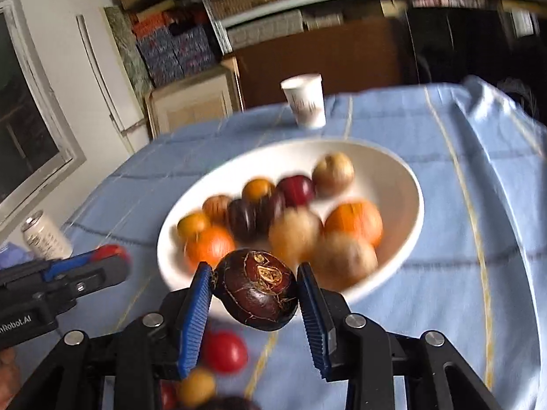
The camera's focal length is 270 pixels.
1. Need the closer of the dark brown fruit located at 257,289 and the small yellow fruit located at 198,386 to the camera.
The dark brown fruit, by the look of it.
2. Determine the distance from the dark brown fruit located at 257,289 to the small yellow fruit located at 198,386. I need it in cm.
Roughly 9.7 cm.
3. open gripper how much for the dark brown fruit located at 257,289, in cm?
Best guess: 3.9 cm.
